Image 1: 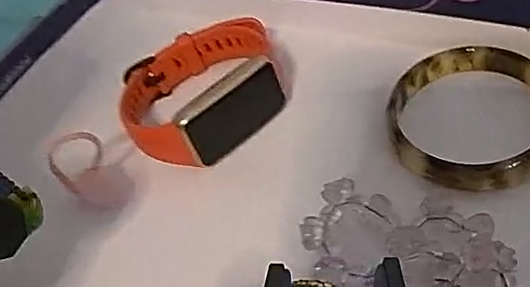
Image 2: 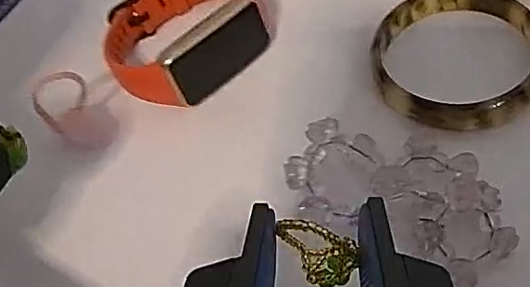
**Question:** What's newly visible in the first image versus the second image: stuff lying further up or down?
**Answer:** up

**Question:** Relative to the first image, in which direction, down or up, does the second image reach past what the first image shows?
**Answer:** down

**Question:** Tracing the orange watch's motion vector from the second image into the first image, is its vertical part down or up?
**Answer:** down

